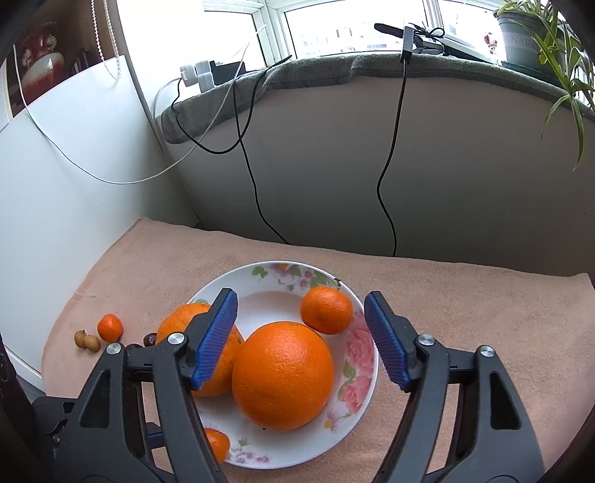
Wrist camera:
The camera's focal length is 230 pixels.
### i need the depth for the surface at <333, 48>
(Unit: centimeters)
about 79 cm

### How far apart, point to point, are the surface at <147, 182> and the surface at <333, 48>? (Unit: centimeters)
about 96 cm

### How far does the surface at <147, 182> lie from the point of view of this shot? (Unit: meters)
about 0.45 m

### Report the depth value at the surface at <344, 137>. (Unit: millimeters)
about 289 mm

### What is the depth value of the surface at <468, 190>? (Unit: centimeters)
about 26 cm

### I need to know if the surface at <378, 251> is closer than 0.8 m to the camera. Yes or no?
yes

